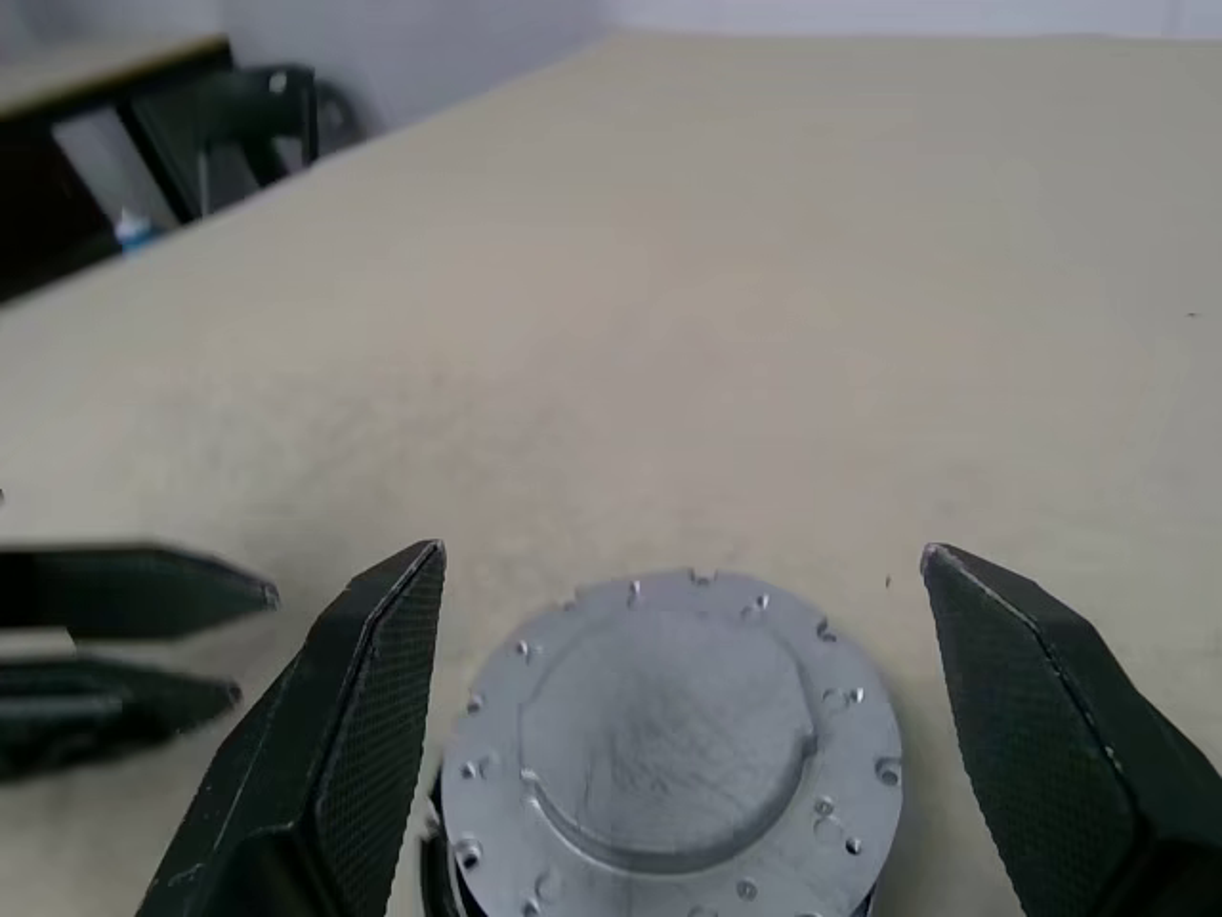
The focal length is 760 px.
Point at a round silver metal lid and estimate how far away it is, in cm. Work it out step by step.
Position in the image: (674, 757)
Endpoints: (447, 743), (902, 743)
Apparent span = 902 - 447 = 455 px
Actual span: about 7.5 cm
Depth = focal length * actual span / apparent span = 760 * 7.5 / 455 = 12.5 cm
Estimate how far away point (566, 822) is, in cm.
11.4
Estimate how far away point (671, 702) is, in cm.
12.5
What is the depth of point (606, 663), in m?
0.134
